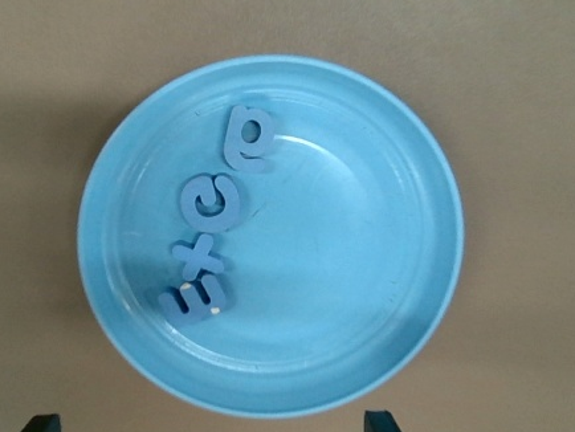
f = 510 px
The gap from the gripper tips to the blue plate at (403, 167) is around 16.6 cm.
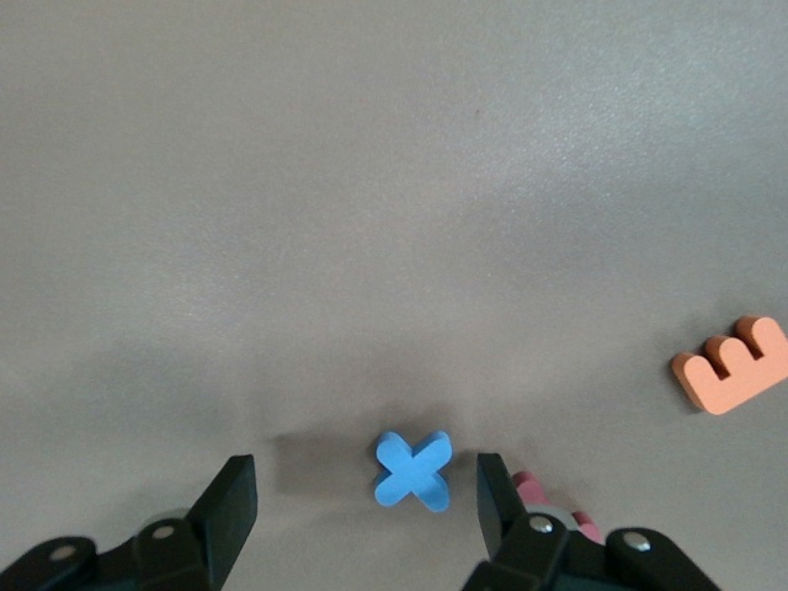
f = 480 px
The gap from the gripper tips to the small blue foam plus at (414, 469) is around 1.9 cm.
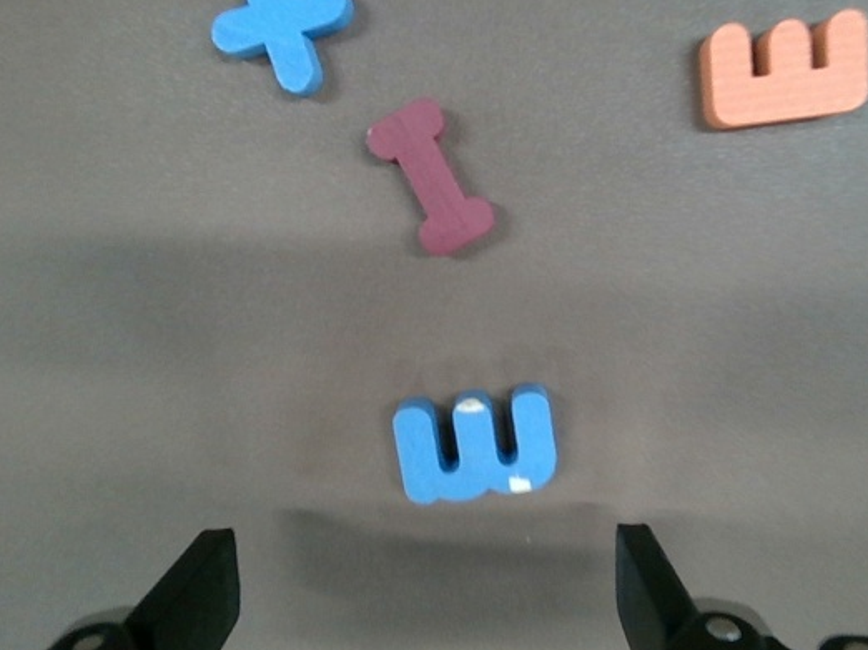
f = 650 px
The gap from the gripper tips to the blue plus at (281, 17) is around 12.8 cm.
